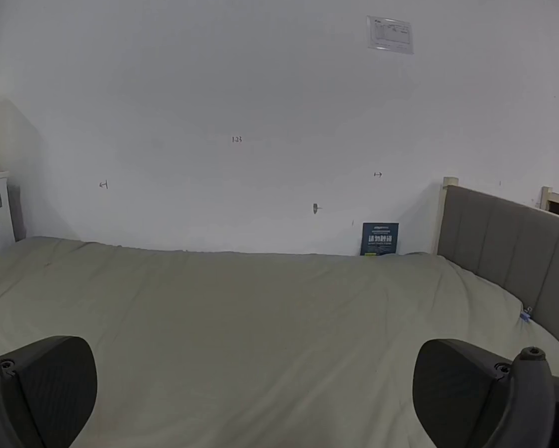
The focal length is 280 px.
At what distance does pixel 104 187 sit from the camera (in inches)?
45.56

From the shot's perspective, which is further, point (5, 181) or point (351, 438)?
point (5, 181)

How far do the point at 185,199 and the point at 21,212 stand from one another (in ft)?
3.479

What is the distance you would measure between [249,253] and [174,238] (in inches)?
14.13

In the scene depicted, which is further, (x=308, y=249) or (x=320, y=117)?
(x=308, y=249)

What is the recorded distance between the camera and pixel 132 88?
1052 mm

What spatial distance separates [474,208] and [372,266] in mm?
455

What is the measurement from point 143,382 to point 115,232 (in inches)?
37.89

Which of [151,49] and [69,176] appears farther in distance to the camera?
[69,176]

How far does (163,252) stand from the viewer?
3.616 feet

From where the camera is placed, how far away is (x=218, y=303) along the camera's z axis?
0.760 metres

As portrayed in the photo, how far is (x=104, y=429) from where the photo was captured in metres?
0.323

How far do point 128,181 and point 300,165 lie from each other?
77.5 centimetres

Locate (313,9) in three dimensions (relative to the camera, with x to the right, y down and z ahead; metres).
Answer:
(0.166, -0.922, 0.997)

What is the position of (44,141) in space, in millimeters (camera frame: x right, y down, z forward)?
(-1203, -410, 1084)

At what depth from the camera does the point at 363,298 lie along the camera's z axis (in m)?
0.806

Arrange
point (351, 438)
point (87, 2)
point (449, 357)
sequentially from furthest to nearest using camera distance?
point (87, 2) > point (351, 438) > point (449, 357)

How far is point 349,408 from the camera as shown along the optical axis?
0.431m

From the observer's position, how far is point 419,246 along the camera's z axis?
4.193ft

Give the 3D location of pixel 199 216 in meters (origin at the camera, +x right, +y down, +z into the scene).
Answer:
(-0.346, -0.030, 1.205)

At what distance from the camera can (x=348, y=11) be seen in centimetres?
100.1

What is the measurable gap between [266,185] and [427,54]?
3.199 feet

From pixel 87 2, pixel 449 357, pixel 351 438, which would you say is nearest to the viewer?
pixel 449 357
